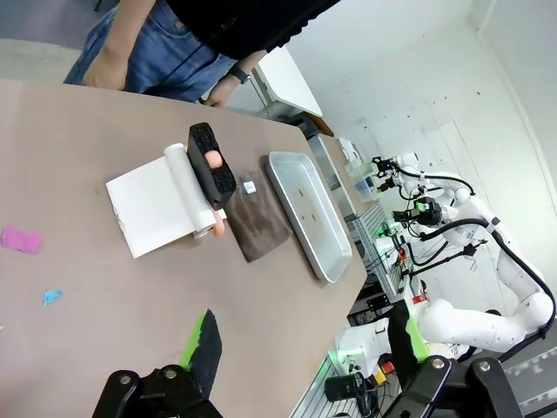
The point at (419, 79) is how far from the camera, in cm? Digits only.
322.3
The point at (399, 244) is how far from the camera, in cm? Digits only.
202.7
The point at (443, 94) is how far from the camera, in cm? Digits only.
313.5
The point at (237, 241) is how far from the camera, in cm? Digits only.
54.7
The point at (104, 348) is how far from the camera, in cm? Digits only.
27.3
The point at (186, 254) is how far from the camera, in cm? Digits only.
43.4
Camera distance of the point at (487, 394), in cm? Digits only.
6.6
Distance from the point at (399, 244) to the point at (104, 348), in cm? Digits only.
201.8
